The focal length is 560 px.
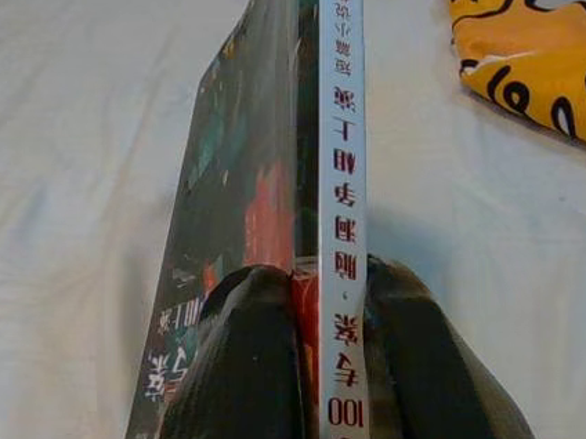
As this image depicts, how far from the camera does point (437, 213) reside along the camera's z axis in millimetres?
274

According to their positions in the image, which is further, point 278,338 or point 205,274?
point 205,274

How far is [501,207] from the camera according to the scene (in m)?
0.271

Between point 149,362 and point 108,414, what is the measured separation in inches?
0.95

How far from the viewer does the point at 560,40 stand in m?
0.340

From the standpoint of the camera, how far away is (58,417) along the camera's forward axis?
207mm

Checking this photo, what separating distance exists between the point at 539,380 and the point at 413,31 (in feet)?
1.034

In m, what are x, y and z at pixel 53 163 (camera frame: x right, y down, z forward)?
(-0.159, -0.037, 0.370)

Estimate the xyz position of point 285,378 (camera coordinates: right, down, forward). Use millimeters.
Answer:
(-1, 18, 62)

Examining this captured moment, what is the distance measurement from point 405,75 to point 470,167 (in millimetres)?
116

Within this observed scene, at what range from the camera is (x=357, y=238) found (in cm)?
8.4

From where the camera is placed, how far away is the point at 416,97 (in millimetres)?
362

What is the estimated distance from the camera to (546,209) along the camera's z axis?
10.47 inches

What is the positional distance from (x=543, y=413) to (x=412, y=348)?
5.88 inches

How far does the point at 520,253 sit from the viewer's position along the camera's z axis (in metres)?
0.247

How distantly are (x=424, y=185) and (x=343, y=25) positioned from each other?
0.657 feet

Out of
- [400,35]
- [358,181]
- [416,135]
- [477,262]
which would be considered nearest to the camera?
[358,181]

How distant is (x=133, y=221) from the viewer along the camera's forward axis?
30.4 cm

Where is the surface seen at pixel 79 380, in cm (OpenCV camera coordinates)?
(-8.5, 6.4, 22.0)

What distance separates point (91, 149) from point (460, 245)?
250 millimetres

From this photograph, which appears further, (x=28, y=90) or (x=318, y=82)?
(x=28, y=90)

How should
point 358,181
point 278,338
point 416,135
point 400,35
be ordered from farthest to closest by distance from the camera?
point 400,35 → point 416,135 → point 358,181 → point 278,338

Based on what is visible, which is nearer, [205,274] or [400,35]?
[205,274]
